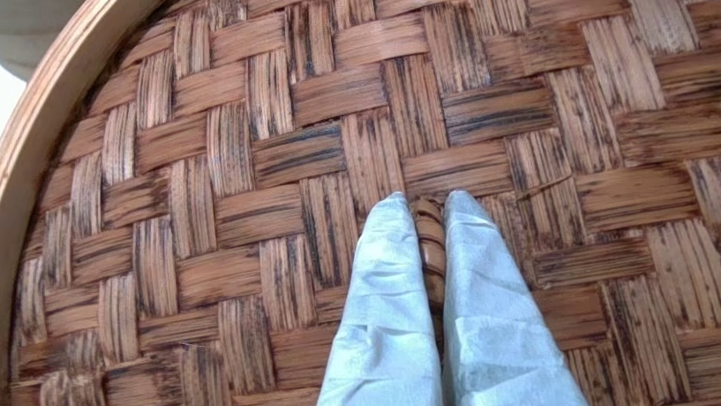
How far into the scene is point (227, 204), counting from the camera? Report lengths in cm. Approximately 17.5 centimeters
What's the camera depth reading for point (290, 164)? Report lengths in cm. Approximately 17.3 centimeters
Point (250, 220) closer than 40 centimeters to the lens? Yep
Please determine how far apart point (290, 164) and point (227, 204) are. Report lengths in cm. Approximately 2.3 centimeters
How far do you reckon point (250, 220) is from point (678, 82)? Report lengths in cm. Approximately 12.6 centimeters
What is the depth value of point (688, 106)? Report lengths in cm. Approximately 14.8 centimeters
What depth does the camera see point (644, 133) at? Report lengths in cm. Approximately 14.8 centimeters
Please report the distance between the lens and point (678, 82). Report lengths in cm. Approximately 15.1 centimeters
